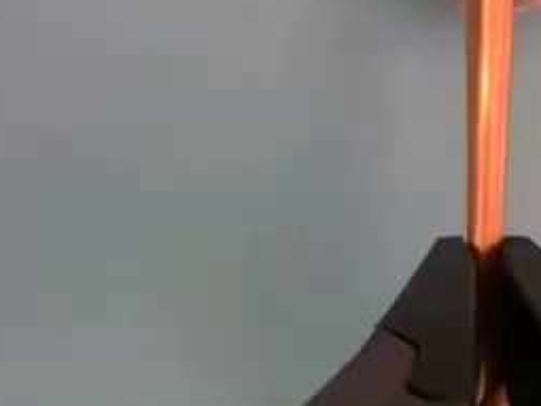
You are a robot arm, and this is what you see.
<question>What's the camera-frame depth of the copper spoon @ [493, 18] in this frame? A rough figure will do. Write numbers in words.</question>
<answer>nine centimetres</answer>
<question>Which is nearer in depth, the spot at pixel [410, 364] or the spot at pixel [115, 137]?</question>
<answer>the spot at pixel [410, 364]</answer>
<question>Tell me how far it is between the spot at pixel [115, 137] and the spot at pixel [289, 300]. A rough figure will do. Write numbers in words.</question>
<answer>five centimetres</answer>
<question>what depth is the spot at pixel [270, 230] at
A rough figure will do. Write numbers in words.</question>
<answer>fifteen centimetres</answer>
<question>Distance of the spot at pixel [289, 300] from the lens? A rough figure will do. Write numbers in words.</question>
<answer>fifteen centimetres</answer>
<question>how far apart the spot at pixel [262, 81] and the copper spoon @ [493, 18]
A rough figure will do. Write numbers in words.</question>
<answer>six centimetres</answer>
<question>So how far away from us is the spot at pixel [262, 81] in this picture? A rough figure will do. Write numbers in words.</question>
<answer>fourteen centimetres</answer>
